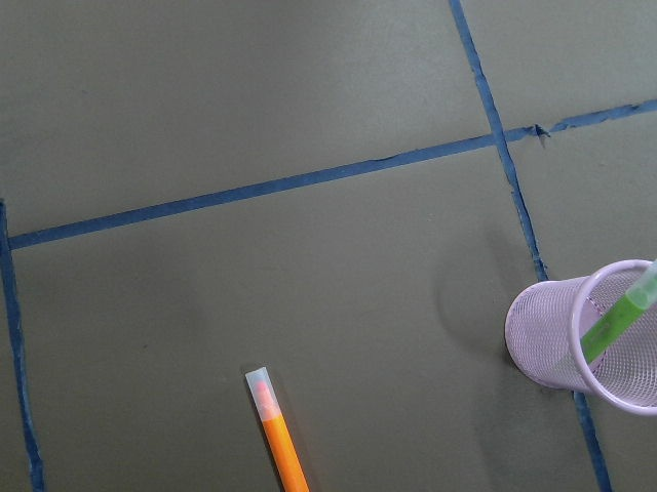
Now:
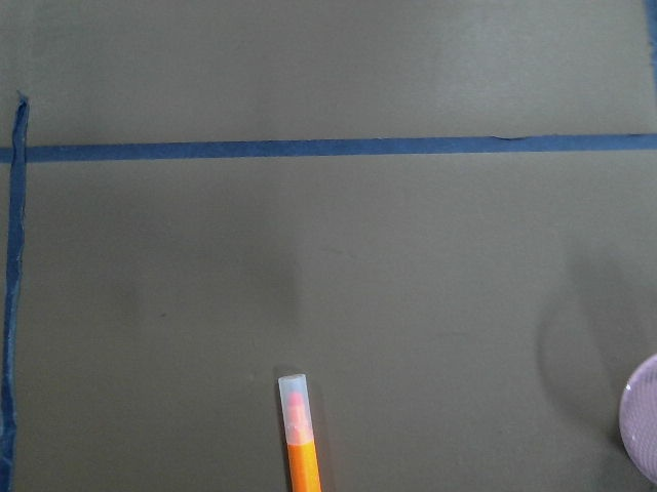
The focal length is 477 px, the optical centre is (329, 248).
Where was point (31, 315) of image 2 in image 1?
[38, 369]
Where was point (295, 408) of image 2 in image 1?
[262, 393]
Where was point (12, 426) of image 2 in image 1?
[39, 462]
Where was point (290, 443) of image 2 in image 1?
[263, 420]
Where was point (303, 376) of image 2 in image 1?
[264, 368]
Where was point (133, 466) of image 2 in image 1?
[145, 470]
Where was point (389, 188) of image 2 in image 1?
[302, 212]
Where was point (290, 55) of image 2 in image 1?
[206, 127]
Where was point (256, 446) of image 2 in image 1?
[239, 431]
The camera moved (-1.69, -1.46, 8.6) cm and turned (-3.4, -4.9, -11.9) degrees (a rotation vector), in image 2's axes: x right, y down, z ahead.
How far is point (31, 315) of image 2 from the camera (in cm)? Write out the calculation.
Same point in image 1: (38, 369)
Lens distortion: small
Without the rotation = (38, 369) rotated by (3.4, 4.9, 11.9) degrees = (79, 280)
Shift in x = 79 - 31 = 48 px
Pixels from centre = 79 - 329 = -250 px
Depth = (focal length * move right - pixels from centre * move ahead) / shift = (477 * (-1.69) - (-250) * 8.6) / 48 = (-806.13 - (-2150)) / 48 = 1343.87 / 48 = 28.0 cm
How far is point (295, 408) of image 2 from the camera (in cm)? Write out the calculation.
Same point in image 1: (262, 393)
Lens distortion: small
Without the rotation = (262, 393) rotated by (3.4, 4.9, 11.9) degrees = (279, 349)
Shift in y = 349 - 408 = -59 px
Pixels from centre = 349 - 248 = 101 px
Depth = (focal length * move down - pixels from centre * move ahead) / shift = (477 * (-1.46) - 101 * 8.6) / (-59) = (-696.42 - 868.6) / (-59) = -1565.02 / (-59) = 26.5 cm
